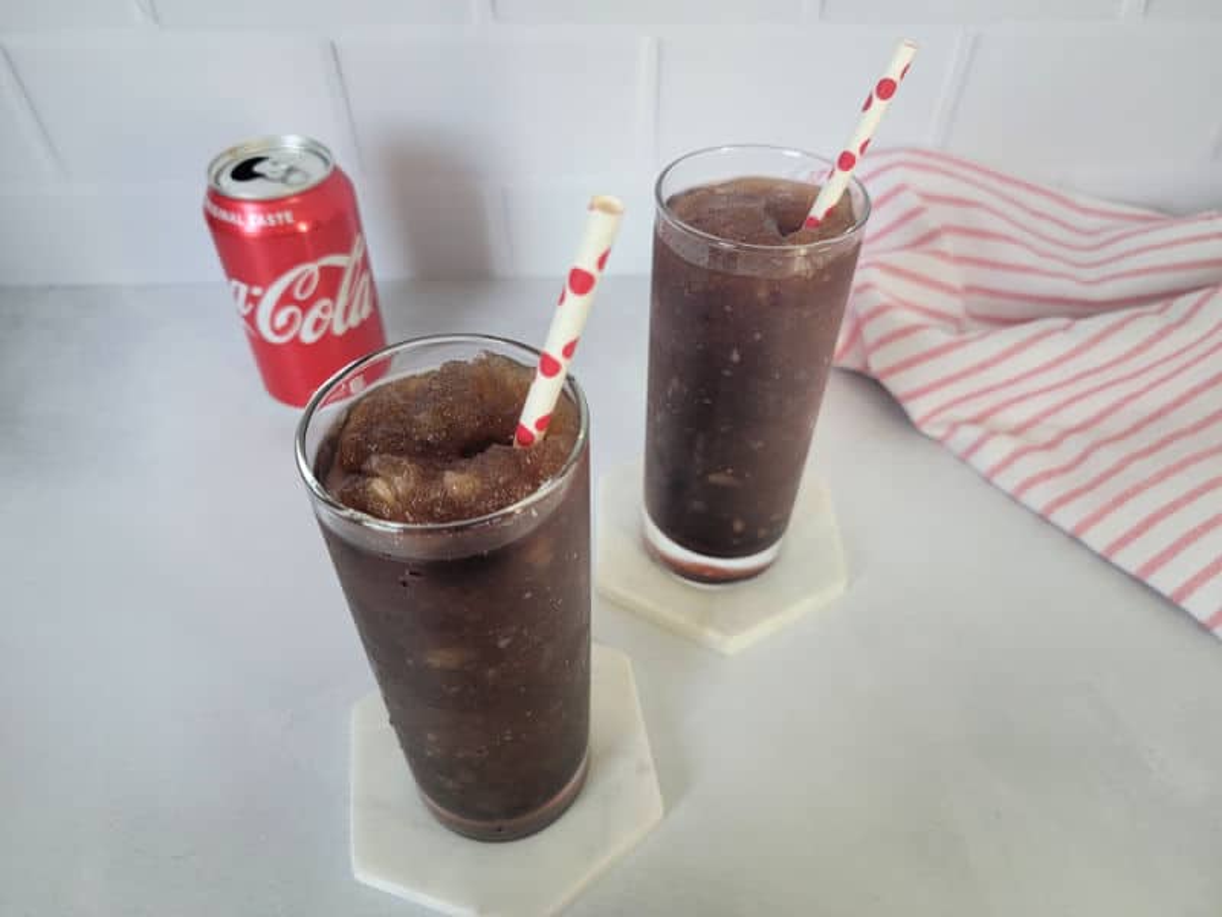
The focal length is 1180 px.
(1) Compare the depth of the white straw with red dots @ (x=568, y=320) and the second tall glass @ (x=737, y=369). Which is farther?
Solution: the second tall glass
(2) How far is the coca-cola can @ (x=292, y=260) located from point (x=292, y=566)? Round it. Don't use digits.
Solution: thirteen centimetres
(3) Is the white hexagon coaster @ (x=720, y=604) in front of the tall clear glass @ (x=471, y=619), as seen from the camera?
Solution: nope
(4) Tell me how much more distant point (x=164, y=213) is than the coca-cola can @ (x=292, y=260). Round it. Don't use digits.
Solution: eleven centimetres
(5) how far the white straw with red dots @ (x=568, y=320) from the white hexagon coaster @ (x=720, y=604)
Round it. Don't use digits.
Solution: twenty-one centimetres
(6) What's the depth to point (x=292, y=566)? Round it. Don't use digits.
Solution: fifty centimetres
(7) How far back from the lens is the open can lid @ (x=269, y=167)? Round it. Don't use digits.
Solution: fifty-two centimetres
